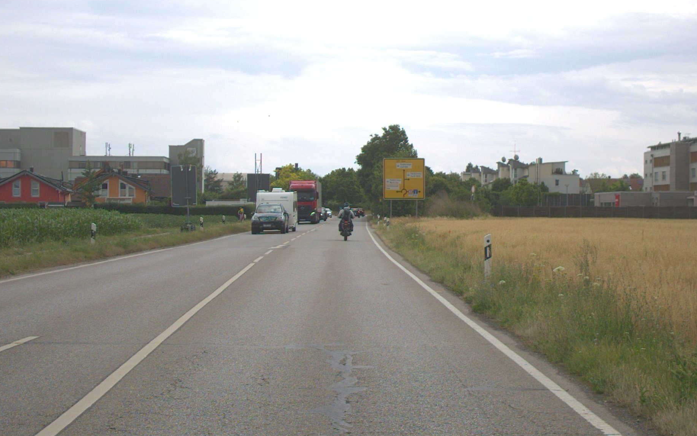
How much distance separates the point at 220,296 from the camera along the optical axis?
20.9m

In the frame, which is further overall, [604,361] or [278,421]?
[604,361]

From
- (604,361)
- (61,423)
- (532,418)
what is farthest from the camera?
(604,361)

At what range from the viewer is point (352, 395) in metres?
10.7

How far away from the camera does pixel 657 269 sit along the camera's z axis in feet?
59.8

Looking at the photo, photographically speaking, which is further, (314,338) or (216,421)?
(314,338)

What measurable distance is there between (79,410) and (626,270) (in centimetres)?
1218

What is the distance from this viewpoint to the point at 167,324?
16.3 metres

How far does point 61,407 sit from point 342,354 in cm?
403

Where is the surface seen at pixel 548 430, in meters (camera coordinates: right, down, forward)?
(1.38, 1.46, 9.03)

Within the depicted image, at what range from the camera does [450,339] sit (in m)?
15.3

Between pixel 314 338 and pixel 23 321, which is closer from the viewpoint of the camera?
pixel 314 338

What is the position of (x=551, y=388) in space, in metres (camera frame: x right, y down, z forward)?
(1.76, 1.47, 11.36)

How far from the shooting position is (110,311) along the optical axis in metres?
18.2

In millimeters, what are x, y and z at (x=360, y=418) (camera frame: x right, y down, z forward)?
(90, 1454, 9531)

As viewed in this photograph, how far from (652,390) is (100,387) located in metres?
4.49

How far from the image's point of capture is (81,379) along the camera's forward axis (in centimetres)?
1128

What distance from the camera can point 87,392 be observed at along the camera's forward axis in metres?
10.5

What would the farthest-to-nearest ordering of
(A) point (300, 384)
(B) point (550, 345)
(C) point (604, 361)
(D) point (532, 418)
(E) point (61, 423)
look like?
(B) point (550, 345), (C) point (604, 361), (A) point (300, 384), (D) point (532, 418), (E) point (61, 423)

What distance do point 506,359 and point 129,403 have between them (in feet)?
15.6

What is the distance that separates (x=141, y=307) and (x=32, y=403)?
8.99m

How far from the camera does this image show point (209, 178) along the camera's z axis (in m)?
64.9

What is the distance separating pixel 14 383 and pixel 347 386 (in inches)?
112
